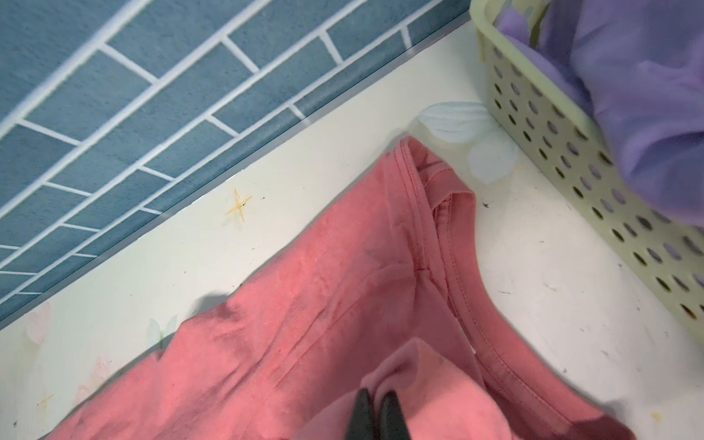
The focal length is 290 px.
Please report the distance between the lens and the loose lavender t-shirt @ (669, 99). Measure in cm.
9 cm.

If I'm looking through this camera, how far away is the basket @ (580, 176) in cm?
15 cm.

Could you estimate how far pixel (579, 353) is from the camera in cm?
16 cm.

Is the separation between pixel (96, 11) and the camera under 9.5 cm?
No.

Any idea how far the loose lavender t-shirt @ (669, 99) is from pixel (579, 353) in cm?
14 cm.

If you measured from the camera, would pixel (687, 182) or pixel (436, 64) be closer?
Pixel (687, 182).

